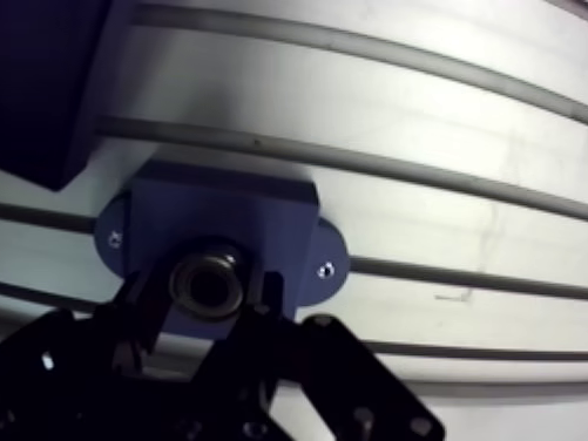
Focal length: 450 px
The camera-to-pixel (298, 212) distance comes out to 6.9 in.
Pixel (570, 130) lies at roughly 7.4 in from the camera.
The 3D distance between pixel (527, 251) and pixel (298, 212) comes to 5.1 in.
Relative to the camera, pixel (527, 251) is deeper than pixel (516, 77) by 1.5 in.
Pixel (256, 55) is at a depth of 6.8 in.
